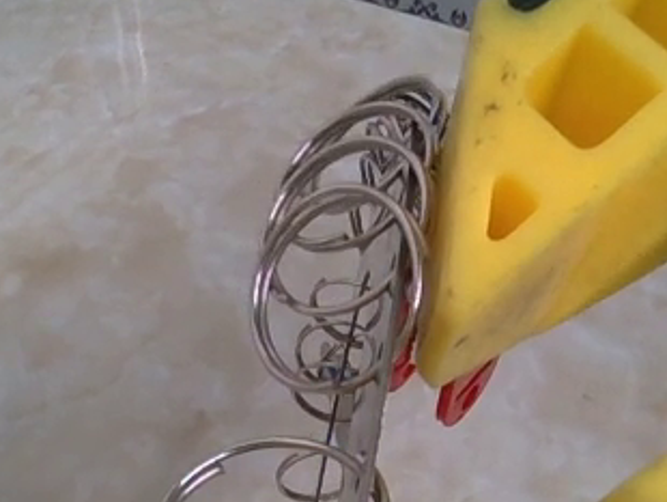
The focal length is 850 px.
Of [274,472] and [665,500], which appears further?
[274,472]

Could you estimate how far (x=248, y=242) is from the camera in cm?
45.7

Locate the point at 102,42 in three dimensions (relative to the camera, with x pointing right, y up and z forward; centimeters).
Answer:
(-16.0, 14.3, 59.6)

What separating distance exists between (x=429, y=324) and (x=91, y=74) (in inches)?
20.67

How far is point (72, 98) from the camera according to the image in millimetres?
544

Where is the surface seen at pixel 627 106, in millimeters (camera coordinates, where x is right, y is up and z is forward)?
(29, 14, 87)

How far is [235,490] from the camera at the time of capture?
346mm

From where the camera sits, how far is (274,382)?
0.39m

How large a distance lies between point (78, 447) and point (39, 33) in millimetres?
351

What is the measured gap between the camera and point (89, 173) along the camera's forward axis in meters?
0.49

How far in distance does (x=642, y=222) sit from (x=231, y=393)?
30.3 cm

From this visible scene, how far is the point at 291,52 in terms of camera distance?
59.8 cm

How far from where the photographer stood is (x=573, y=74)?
0.297 ft

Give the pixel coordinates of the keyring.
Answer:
(369, 442)

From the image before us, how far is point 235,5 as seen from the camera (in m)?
0.64

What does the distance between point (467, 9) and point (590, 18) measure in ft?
2.13

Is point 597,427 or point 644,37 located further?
point 597,427

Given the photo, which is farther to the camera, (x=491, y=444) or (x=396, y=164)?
(x=491, y=444)
